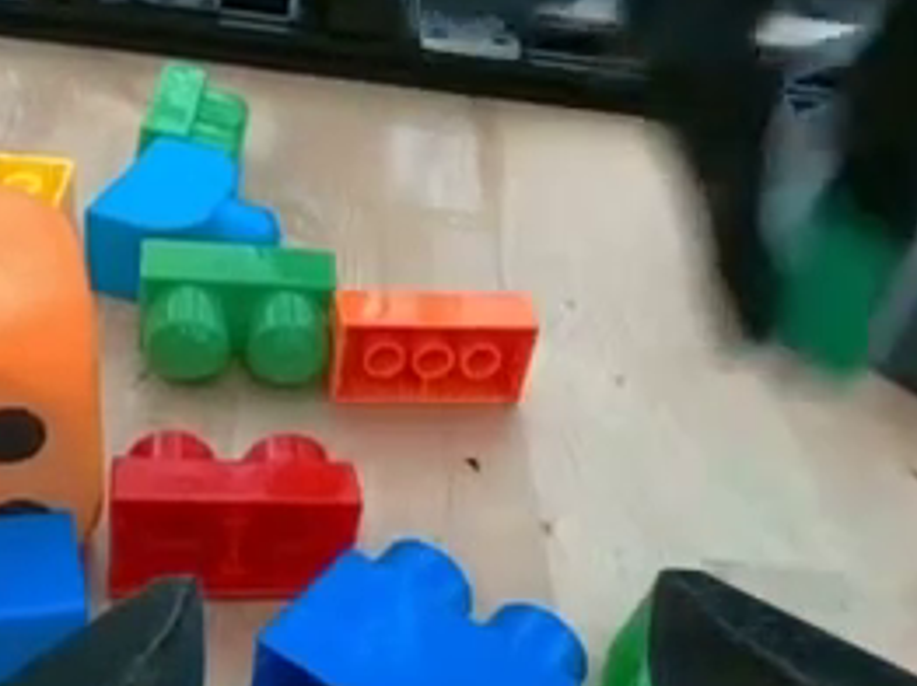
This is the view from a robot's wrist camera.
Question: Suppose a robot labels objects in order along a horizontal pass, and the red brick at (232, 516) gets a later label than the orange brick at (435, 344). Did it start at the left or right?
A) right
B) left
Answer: A)

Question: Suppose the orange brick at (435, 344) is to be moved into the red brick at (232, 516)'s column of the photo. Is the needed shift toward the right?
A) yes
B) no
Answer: B)

